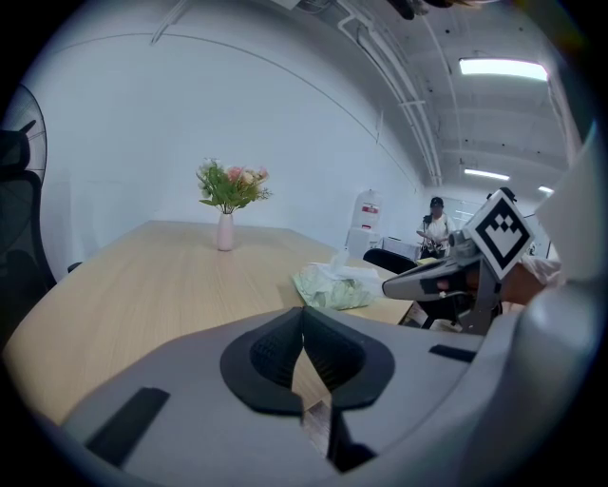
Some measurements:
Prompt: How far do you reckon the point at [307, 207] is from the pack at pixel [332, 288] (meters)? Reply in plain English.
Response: 1.080 m or so.

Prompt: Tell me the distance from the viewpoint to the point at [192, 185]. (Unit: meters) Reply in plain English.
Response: I'd estimate 0.708 m.

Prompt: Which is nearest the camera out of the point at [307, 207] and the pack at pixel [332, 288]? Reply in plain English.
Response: The pack at pixel [332, 288], it seems.

